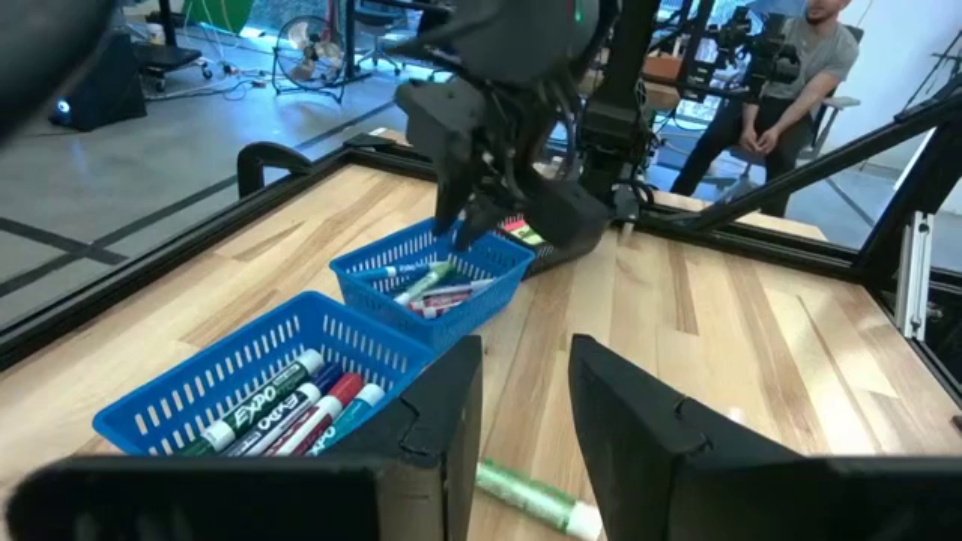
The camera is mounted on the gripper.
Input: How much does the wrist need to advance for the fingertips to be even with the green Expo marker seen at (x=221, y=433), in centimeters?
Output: 14cm
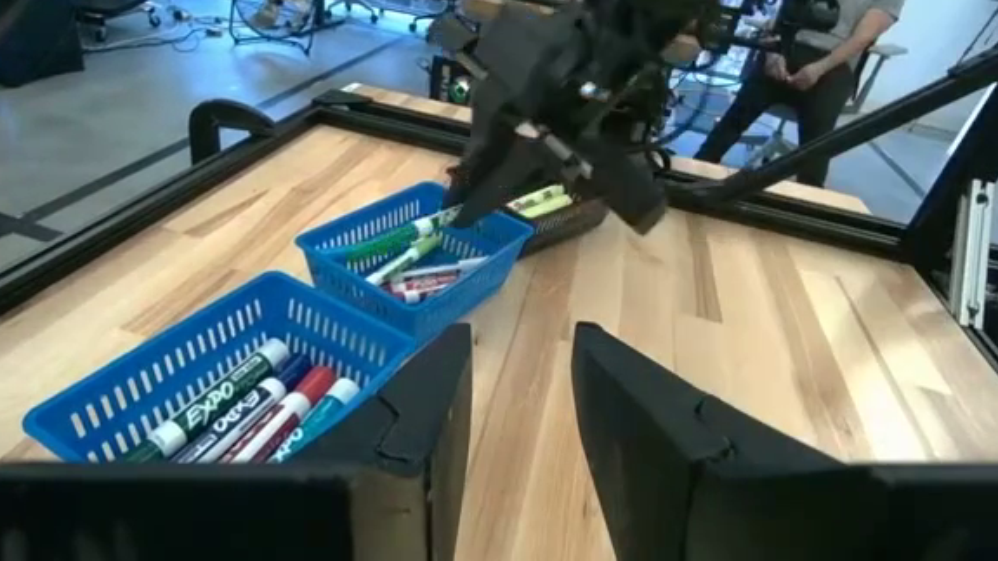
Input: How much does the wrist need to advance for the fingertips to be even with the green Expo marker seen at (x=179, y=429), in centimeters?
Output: 15cm
